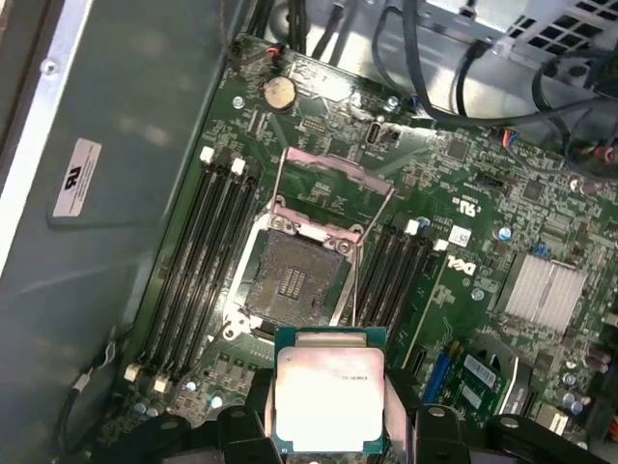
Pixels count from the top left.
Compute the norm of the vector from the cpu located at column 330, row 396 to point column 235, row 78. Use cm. 20.2 cm
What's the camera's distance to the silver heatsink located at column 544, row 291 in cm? 24.7 cm
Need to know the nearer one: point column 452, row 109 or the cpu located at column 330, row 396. the cpu located at column 330, row 396
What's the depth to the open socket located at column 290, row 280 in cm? 25.5 cm
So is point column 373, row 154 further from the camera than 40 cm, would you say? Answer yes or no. no
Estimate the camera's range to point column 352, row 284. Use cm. 25.7 cm
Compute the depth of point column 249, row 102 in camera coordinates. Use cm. 25.1 cm
